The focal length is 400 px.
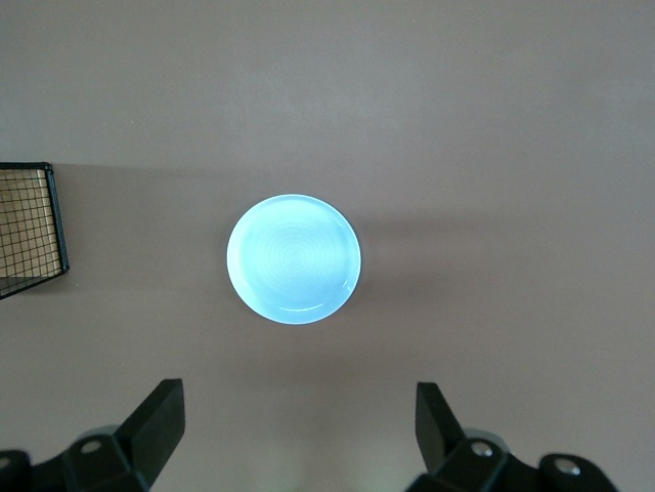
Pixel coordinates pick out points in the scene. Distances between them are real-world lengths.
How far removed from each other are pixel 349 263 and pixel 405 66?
0.890 ft

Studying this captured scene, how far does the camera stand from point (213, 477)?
64.9cm

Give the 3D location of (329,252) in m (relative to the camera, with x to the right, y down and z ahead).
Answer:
(-0.002, 0.007, 0.561)

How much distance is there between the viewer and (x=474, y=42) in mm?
500

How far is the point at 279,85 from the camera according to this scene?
1.697ft

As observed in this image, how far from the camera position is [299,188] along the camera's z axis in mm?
545

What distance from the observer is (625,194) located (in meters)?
0.534

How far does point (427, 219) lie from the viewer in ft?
1.801

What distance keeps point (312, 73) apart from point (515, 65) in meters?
0.260

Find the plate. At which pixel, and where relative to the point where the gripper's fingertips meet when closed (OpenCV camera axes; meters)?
[294, 259], offset (-0.040, -0.042, 0.401)

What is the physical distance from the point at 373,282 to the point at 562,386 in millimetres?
335

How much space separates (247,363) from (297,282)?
153 mm

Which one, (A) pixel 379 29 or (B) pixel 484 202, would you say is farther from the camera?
(B) pixel 484 202

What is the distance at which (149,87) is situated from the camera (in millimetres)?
522

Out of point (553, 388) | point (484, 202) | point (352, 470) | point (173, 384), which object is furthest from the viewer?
point (352, 470)

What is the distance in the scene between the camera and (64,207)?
0.559 m

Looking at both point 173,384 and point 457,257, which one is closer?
point 173,384

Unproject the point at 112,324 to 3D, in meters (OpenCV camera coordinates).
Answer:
(-0.330, 0.116, 0.596)
